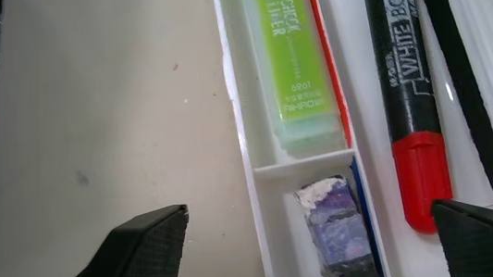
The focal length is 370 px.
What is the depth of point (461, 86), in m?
0.14
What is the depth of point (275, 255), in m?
0.14
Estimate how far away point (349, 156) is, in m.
0.14
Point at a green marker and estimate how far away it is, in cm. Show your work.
Position in the image: (297, 83)
Opposite edges: (257, 63), (321, 47)
Apparent size = √((321 - 257)² + (63 - 47)²) = 66 px
Actual size ≈ 2.7 cm
Depth = focal length · actual size / apparent size = 370 · 2.7 / 66 = 15.1 cm
